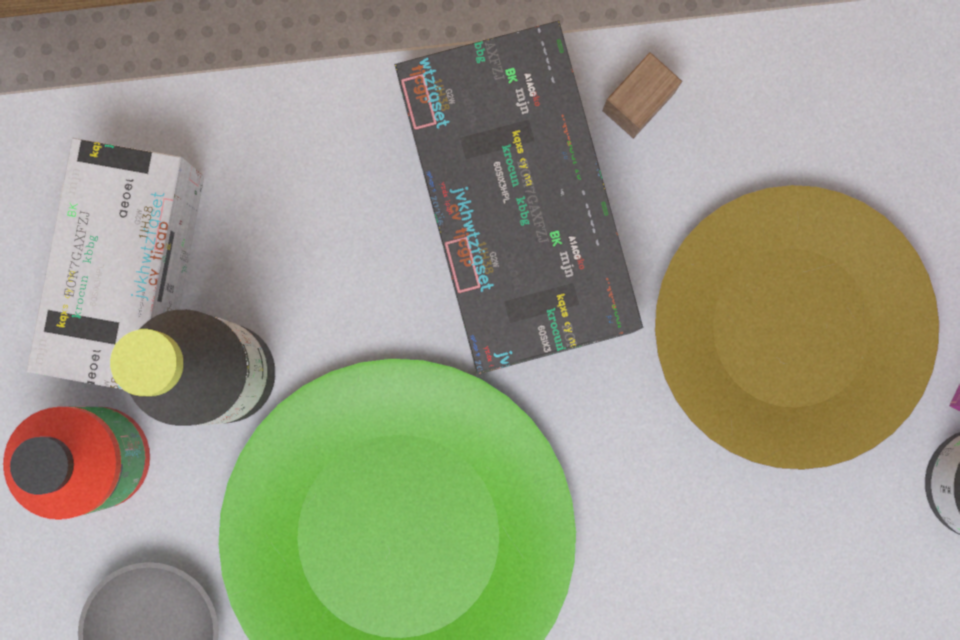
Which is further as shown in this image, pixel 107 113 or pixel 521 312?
pixel 107 113

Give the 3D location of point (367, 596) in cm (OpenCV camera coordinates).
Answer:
(-6.7, 16.4, 92.2)

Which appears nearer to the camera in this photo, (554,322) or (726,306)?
(554,322)

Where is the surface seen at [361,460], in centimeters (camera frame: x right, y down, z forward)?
(-7.1, 8.4, 92.6)

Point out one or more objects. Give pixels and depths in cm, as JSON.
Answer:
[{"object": "box", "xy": [112, 255], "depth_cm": 86.2}]

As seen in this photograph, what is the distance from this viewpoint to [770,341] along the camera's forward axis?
931 mm

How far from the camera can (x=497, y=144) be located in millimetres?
873

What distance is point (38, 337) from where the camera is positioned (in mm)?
859

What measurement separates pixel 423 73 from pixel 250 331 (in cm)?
18.2

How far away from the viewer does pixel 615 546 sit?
36.53 inches

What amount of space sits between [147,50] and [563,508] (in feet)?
2.880

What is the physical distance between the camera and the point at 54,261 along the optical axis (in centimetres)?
86.1

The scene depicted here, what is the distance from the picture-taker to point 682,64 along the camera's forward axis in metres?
0.944

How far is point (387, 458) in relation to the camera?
926mm

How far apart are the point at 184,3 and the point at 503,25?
1.080 ft

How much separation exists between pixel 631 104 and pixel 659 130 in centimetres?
4.5

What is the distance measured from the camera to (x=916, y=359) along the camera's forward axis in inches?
36.18

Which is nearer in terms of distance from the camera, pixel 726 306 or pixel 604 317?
pixel 604 317
